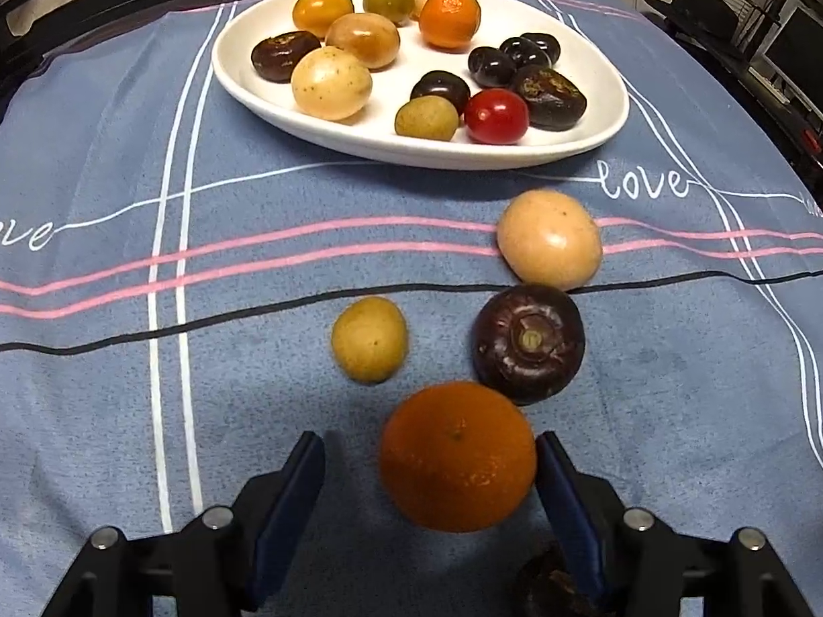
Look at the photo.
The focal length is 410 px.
**In a nearest-first ordering of the orange @ (459,446) and the tan round fruit @ (548,240) by distance from the camera, would placing the tan round fruit @ (548,240) second be correct or wrong?**
correct

**Pulled directly away from the camera, would the tan round fruit @ (548,240) lead the way ahead of the orange @ (459,446)?**
yes

**Suppose I mirror this picture across its vertical axis. Would the tan round fruit @ (548,240) then appear on the right or left?**
left

